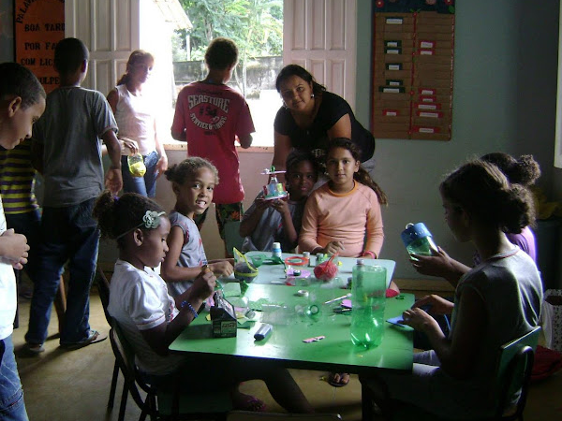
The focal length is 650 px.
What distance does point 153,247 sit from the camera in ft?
7.64

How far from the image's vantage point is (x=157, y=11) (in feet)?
20.2

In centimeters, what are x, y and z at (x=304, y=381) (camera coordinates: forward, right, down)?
(338, 12, 88)

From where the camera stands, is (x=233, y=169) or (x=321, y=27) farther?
(x=321, y=27)

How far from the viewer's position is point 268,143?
5839 mm

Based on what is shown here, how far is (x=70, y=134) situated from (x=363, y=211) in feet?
5.47

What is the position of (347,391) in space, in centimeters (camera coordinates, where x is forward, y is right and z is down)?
(326, 33, 90)

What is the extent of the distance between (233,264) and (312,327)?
0.93m

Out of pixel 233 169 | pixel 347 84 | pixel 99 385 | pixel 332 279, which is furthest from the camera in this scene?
pixel 347 84

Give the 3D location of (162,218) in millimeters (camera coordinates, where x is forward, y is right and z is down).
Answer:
(2366, -430, 29)

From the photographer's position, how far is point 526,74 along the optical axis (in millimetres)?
5029

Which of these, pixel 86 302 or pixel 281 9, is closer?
pixel 86 302

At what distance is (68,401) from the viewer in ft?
10.5

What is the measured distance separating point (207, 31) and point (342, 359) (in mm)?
5654

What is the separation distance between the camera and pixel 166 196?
18.4 feet

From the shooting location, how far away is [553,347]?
3855mm

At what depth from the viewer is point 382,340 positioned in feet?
6.86

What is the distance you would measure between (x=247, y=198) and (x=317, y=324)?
339 cm

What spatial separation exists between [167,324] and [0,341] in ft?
2.05

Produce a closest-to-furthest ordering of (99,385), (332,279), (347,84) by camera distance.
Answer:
(332,279) < (99,385) < (347,84)

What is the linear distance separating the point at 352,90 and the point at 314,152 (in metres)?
1.56

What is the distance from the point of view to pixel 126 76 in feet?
16.3

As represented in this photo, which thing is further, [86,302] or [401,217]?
[401,217]
